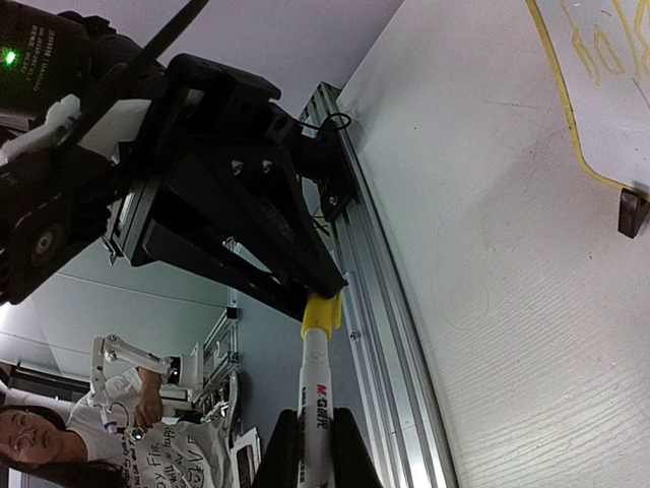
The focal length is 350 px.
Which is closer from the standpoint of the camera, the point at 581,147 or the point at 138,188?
the point at 138,188

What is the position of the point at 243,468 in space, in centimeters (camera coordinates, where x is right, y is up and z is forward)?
(-15.1, -45.2, 60.1)

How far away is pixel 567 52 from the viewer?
0.426 feet

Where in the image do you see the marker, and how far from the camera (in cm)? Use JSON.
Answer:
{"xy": [318, 391], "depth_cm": 9.6}

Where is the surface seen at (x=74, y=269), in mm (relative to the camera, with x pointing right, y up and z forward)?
(-1192, -120, 1431)

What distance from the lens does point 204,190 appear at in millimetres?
123

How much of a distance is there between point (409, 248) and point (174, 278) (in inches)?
57.06

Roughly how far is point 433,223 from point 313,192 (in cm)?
27.4

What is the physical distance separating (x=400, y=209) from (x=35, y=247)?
374mm

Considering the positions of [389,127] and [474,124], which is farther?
[389,127]

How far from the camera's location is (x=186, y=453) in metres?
0.815

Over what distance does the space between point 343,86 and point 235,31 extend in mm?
234

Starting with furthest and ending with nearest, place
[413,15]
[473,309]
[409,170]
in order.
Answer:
[413,15], [409,170], [473,309]

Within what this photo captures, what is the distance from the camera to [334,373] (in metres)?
0.424

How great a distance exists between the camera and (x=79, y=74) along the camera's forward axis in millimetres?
131

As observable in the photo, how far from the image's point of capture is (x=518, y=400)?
22.0 cm

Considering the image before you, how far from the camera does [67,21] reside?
11.6cm

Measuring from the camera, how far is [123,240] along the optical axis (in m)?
0.145
